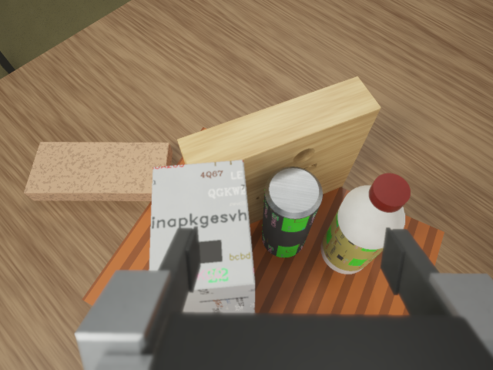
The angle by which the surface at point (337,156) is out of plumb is 0 deg.
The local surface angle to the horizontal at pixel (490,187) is 0 deg.
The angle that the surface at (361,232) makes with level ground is 64 deg.
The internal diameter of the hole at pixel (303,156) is 1 inch.
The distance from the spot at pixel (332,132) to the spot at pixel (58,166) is 14 inches.
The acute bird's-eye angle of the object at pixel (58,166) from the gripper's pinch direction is 1 deg.
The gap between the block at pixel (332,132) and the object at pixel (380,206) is 2 inches.
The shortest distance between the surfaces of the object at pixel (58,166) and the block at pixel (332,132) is 2 inches.
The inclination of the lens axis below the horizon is 63 deg.
